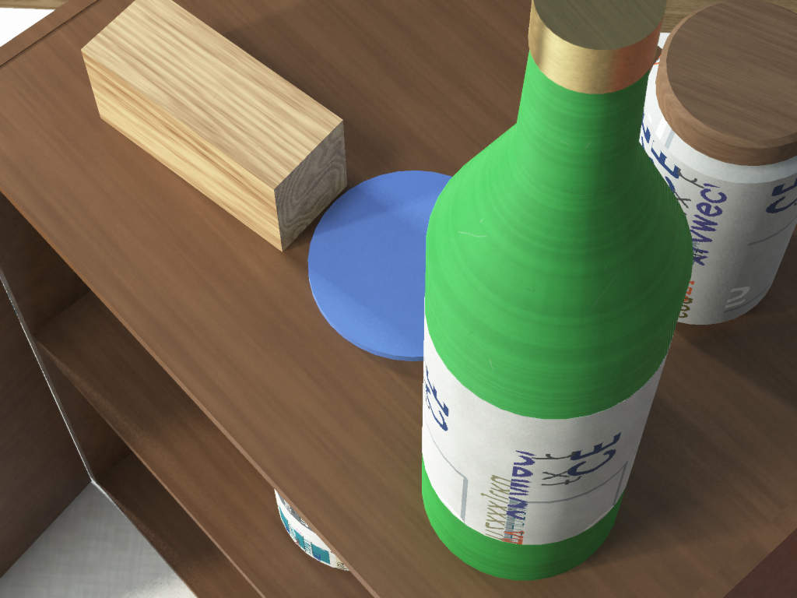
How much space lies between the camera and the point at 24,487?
3.396ft

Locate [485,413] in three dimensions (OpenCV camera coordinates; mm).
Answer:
(26, 34, 507)

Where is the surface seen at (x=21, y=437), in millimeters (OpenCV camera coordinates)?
(-220, 81, 991)

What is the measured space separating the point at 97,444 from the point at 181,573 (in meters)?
0.098

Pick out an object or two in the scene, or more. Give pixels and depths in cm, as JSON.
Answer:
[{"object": "bottle", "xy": [551, 302], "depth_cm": 45.2}]

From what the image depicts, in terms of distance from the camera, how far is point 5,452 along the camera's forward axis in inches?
38.81

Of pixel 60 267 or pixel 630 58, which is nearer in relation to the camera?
pixel 630 58

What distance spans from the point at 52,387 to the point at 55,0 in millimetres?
1567

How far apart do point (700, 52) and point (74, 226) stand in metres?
0.272

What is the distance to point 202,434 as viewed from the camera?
0.891 meters

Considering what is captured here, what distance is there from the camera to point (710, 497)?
0.645 meters

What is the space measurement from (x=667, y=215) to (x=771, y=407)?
0.225m

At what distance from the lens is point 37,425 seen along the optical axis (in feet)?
3.281

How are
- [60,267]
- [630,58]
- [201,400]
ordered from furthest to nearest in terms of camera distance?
1. [60,267]
2. [201,400]
3. [630,58]

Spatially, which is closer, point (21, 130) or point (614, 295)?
point (614, 295)

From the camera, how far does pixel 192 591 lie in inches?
42.39

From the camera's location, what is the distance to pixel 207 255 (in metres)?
0.695

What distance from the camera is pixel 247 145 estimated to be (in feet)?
2.167
